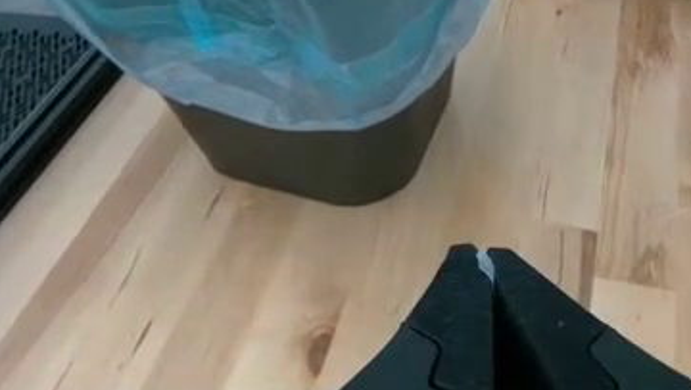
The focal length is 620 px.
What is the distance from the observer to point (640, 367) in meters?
0.062

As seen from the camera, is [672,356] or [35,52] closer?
[672,356]

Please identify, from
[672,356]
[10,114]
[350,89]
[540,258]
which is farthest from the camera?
[10,114]

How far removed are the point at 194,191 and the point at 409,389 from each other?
37.4 cm

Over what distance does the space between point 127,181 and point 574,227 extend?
28.9 cm

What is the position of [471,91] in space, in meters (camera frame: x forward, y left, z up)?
(0.447, -0.092, 0.076)

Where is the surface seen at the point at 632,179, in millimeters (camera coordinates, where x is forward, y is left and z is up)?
(381, -185, 10)

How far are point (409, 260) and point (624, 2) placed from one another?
1.005ft

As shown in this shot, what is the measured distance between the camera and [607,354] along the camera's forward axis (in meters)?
0.065

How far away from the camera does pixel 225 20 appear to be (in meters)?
0.278

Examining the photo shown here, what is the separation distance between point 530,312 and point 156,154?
39.8cm

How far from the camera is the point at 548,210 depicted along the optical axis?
37.5 cm

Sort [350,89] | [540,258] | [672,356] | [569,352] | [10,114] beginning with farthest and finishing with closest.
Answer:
[10,114] → [540,258] → [672,356] → [350,89] → [569,352]

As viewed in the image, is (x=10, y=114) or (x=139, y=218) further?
(x=10, y=114)

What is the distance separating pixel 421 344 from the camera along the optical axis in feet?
0.229

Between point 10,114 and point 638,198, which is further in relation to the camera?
point 10,114

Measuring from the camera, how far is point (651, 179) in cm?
37.9

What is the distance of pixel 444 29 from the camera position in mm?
263

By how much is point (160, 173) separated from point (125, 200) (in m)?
0.027

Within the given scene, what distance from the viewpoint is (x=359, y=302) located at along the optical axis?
13.90 inches

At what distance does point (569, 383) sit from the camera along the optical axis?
0.061m

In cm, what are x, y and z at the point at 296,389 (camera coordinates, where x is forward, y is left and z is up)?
(32.7, 2.4, -9.9)

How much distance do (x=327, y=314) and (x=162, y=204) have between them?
0.450 feet
